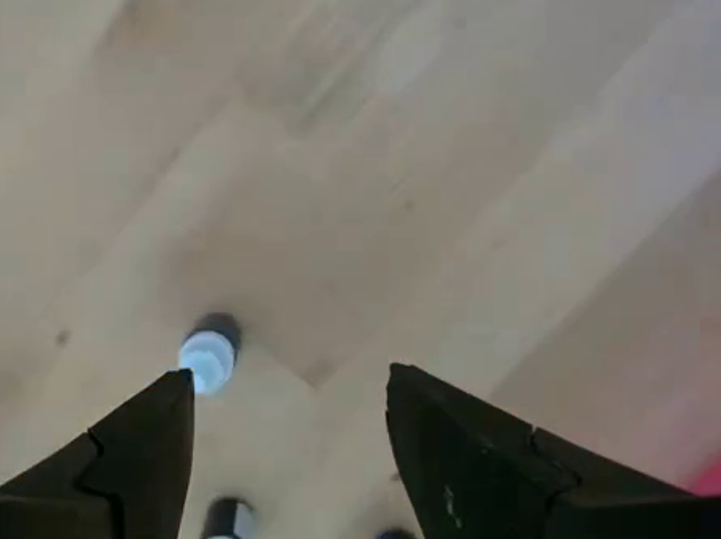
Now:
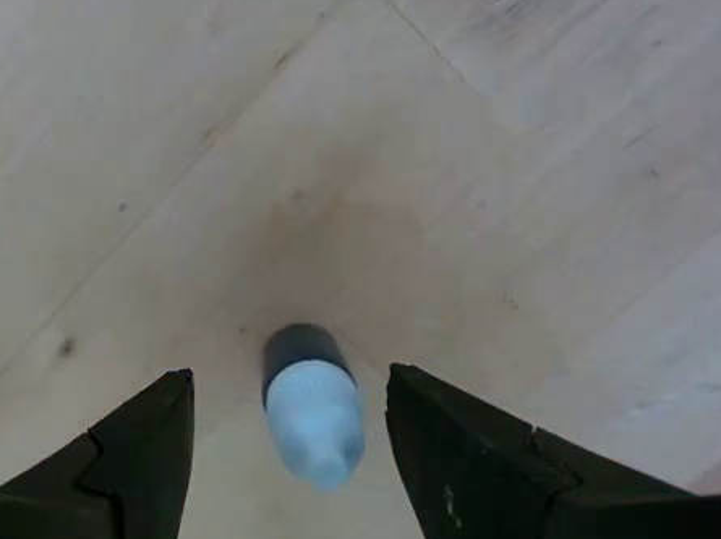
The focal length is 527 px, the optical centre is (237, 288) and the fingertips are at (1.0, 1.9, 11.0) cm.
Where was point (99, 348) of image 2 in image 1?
[85, 338]
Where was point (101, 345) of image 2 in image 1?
[86, 335]
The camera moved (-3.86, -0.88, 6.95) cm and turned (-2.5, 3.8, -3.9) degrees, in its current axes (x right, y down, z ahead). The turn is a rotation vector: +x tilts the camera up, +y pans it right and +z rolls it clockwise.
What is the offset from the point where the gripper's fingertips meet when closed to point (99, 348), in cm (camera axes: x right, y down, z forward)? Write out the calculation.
Same point in image 1: (85, 338)
Lens distortion: small
Without the rotation = (85, 338) rotated by (2.5, -3.8, 3.9) degrees = (45, 304)
Disparity in x = 45 − 99 = -54 px
Pixels from centre = 45 − 237 = -192 px
Depth = (focal length × move right − pixels from centre × move ahead) / disparity = (527 × (-3.86) − (-192) × 6.95) / (-54) = (-2034.22 − (-1334.4)) / (-54) = -699.82 / (-54) = 13.0 cm
Right of the camera = (x − centre x) × depth / focal length = (99 − 237) × 13.0 / 527 = -3.4 cm
Down from the camera = (y − centre y) × depth / focal length = (348 − 288) × 13.0 / 527 = 1.5 cm
Offset = (right, down, depth) − fingertips = (-3.4, 1.5, 13.0) − (1.0, 1.9, 11.0) = (-4.4, -0.4, 2.0) cm
Between the fingers? no
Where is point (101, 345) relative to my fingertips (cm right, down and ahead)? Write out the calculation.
Same point in image 1: (86, 335)
Lens distortion: small
Without the rotation = (86, 335) rotated by (2.5, -3.8, 3.9) degrees = (46, 301)
Disparity in x = 46 − 101 = -55 px
Pixels from centre = 46 − 237 = -191 px
Depth = (focal length × move right − pixels from centre × move ahead) / disparity = (527 × (-3.86) − (-191) × 6.95) / (-55) = (-2034.22 − (-1327.45)) / (-55) = -706.77 / (-55) = 12.9 cm
Right of the camera = (x − centre x) × depth / focal length = (101 − 237) × 12.9 / 527 = -3.3 cm
Down from the camera = (y − centre y) × depth / focal length = (345 − 288) × 12.9 / 527 = 1.4 cm
Offset = (right, down, depth) − fingertips = (-3.3, 1.4, 12.9) − (1.0, 1.9, 11.0) = (-4.3, -0.5, 1.9) cm
Between the fingers? no
